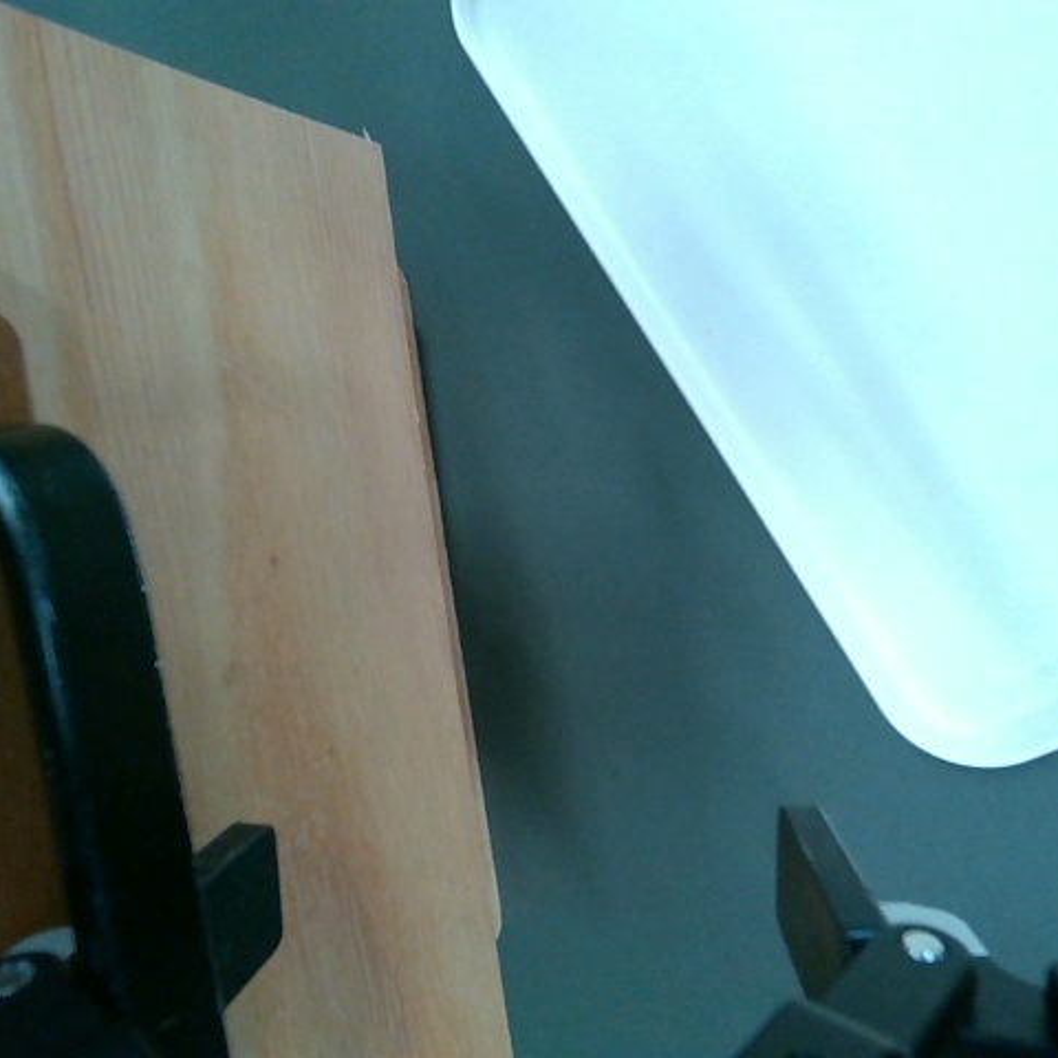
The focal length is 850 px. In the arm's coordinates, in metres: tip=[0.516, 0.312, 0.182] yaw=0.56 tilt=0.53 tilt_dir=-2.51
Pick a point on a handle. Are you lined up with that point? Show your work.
Handle: pixel (67, 664)
Where the gripper would land: (809, 595)
Error right in the image ≈ -0.012 m
Error up in the image ≈ 0.049 m (measured in the arm's xy plane; from this camera angle, the point appears below the landing spot)
Image right, in the arm's axes = (cos(yaw), sin(yaw)) = (cos(0.56), sin(0.56)) = (0.847, 0.531)
Image up, in the arm's axes = (-sin(yaw), cos(yaw)) = (-0.531, 0.847)
Move = error right × image right + error up × image up = -0.012 × (0.847, 0.531) + 0.049 × (-0.531, 0.847) = (-0.036, 0.035) m
Goal = tip + move = (0.516, 0.312) + (-0.036, 0.035) = (0.480, 0.347) m
Length of the move = √((-0.036)² + 0.035²) = 0.050 m
Lined up (within 0.02 m)? 0.050 ≥ 0.02, so no
